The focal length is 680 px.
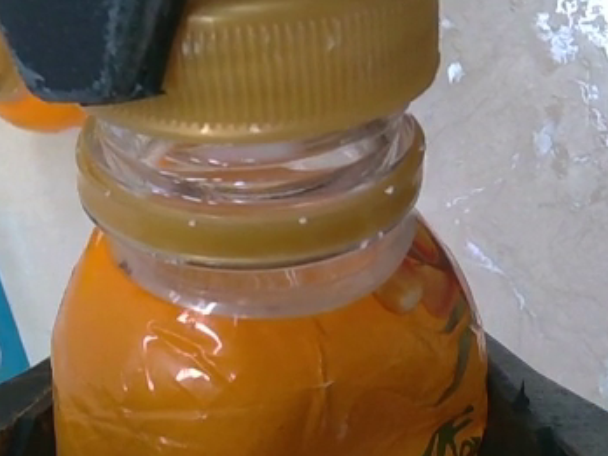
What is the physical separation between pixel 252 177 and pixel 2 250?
43.3 centimetres

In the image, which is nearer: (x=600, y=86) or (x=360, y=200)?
(x=360, y=200)

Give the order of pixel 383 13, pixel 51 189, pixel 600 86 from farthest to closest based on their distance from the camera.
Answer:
pixel 51 189, pixel 600 86, pixel 383 13

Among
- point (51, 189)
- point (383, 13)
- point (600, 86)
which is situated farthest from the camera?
point (51, 189)

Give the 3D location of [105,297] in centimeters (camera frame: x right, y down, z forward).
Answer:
(-2.2, 0.8, 7.8)

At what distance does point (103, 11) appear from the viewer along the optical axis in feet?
0.166

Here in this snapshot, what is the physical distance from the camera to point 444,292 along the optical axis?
87mm

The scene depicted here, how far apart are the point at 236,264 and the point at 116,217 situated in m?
0.013

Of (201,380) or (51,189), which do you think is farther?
(51,189)

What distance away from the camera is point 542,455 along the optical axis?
0.266 ft

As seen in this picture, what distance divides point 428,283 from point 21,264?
1.360 ft

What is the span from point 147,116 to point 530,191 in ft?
1.067

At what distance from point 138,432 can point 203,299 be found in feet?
0.054

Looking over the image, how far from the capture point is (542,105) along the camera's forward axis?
353mm

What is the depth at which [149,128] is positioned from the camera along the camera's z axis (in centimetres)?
6.2

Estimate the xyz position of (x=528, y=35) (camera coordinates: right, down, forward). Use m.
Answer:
(0.118, -0.101, 0.353)

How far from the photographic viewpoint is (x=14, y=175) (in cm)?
44.6

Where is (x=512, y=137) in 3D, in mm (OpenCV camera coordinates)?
(111, -48, 358)

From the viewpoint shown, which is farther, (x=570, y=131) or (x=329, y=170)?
(x=570, y=131)

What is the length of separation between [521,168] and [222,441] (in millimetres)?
316

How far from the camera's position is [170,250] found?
0.223 feet

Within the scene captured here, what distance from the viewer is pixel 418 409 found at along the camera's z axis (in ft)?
0.281

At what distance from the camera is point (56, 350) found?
0.085m
